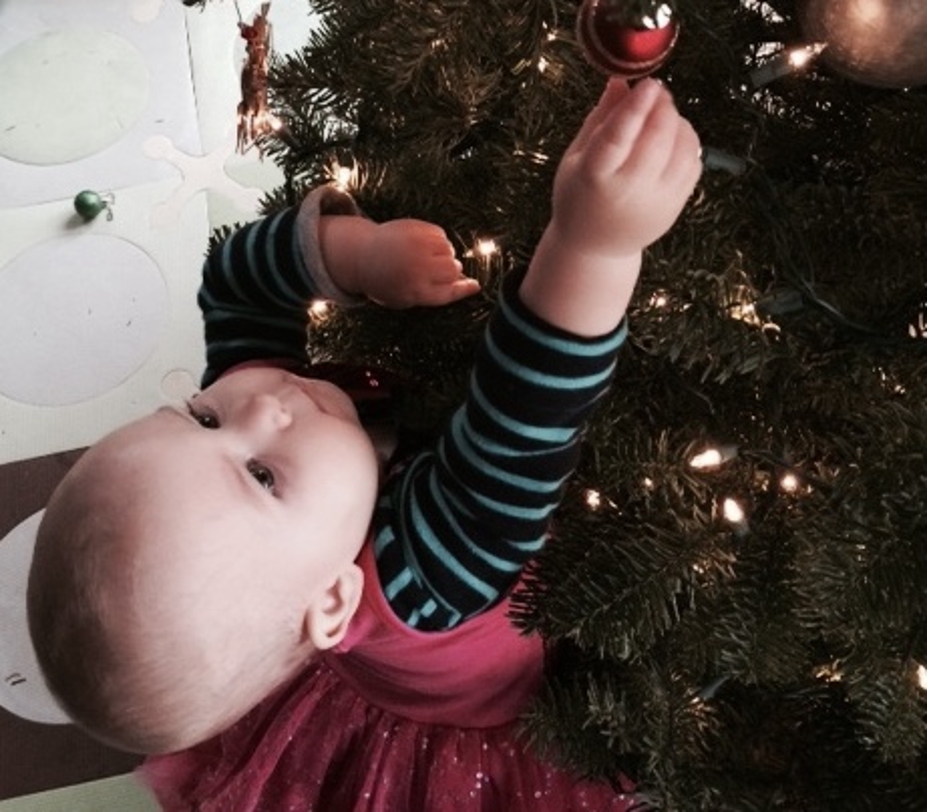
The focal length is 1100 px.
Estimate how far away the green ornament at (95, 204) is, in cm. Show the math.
Edge pixels: (73, 201), (113, 201)
Physical size ≈ 4.8 cm
Size in the image = 113 − 73 = 40 px
Depth = focal length × physical size / size in the image = 1100 × 4.8 / 40 = 132.0 cm
